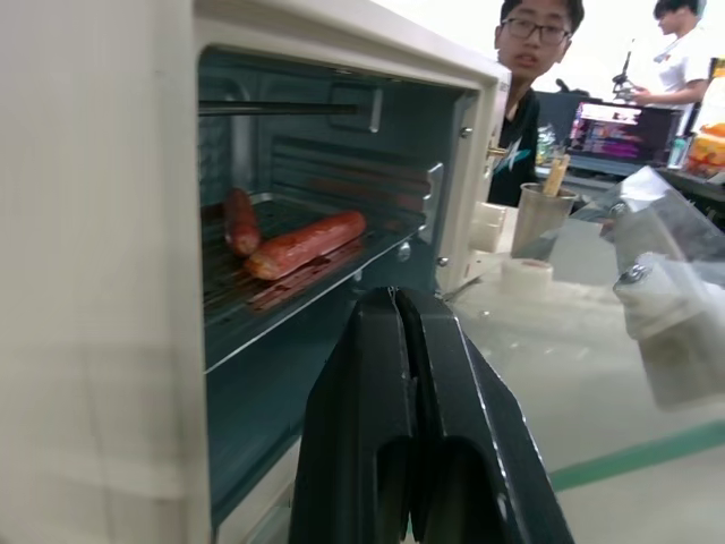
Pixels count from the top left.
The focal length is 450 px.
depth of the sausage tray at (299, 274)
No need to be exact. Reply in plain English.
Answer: Estimated at 31 cm.
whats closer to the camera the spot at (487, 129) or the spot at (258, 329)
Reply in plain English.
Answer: The spot at (258, 329) is closer to the camera.
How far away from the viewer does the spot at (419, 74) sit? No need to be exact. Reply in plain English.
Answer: The spot at (419, 74) sits about 21 cm away.
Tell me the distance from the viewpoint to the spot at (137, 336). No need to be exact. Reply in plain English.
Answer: 10 cm.
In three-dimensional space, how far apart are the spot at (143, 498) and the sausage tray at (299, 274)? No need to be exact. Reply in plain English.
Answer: Approximately 19 cm.
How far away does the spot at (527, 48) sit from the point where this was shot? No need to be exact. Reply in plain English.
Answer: 104 cm or so.
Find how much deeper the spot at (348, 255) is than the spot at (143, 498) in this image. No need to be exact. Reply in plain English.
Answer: About 22 cm further away.
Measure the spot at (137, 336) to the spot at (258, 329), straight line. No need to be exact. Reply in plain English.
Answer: Approximately 13 cm.
